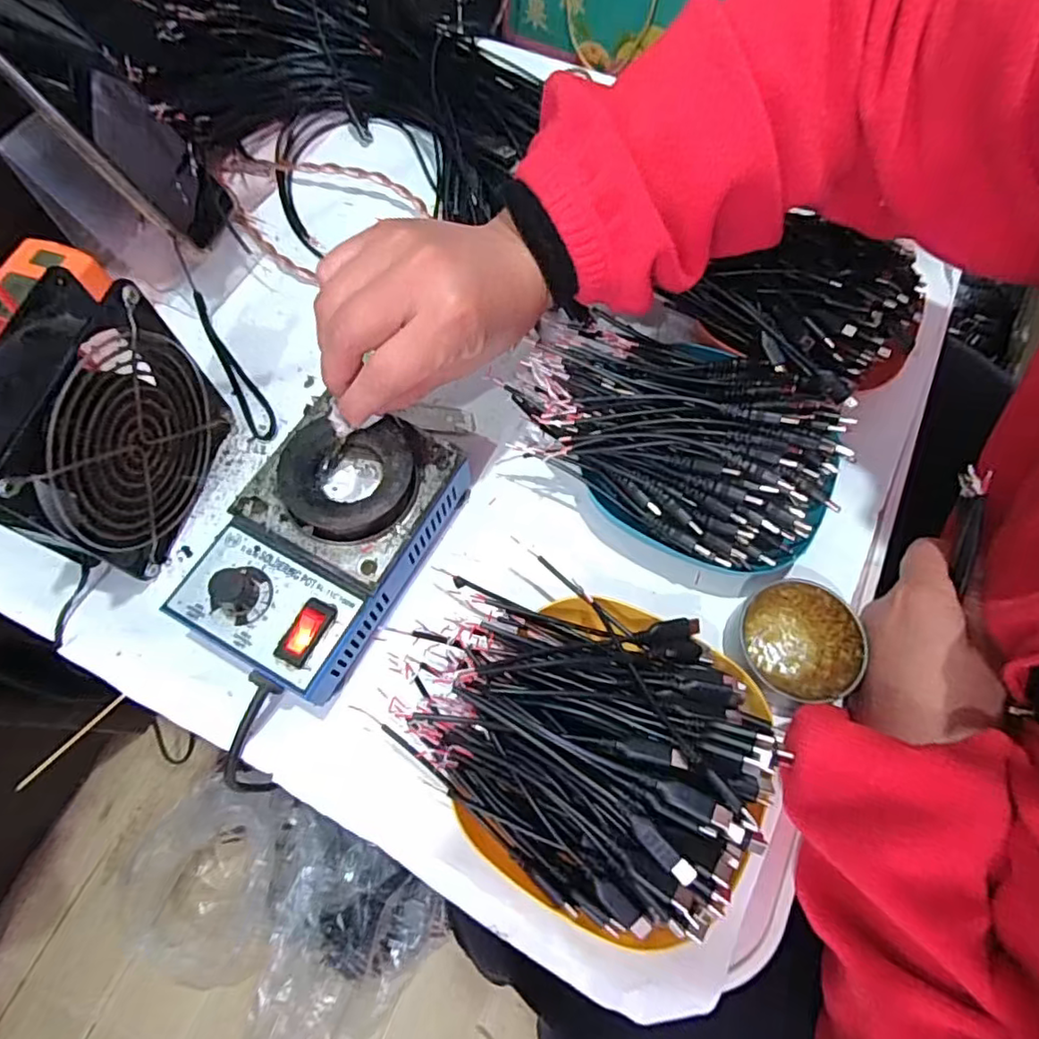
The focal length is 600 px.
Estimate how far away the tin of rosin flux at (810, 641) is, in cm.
32.5
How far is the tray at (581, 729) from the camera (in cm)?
28.6
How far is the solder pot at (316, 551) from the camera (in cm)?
32.5
